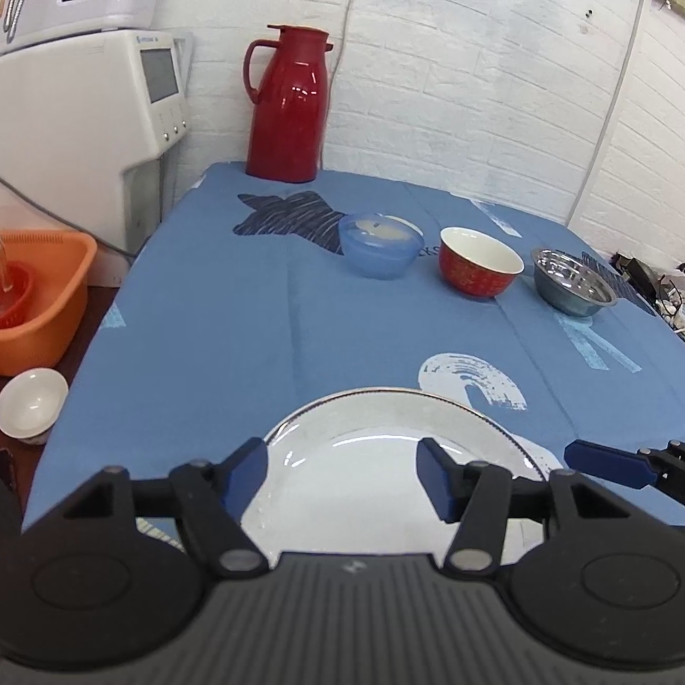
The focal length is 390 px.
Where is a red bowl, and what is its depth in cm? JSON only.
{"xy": [480, 269], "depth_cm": 41.4}
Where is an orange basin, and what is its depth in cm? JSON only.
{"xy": [56, 303], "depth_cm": 39.7}
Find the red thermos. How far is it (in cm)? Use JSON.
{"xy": [288, 106], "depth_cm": 58.1}
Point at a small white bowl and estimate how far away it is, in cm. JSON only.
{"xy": [32, 402], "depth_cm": 37.6}
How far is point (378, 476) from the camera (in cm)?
22.2
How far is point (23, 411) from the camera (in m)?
0.361
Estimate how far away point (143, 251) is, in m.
0.401
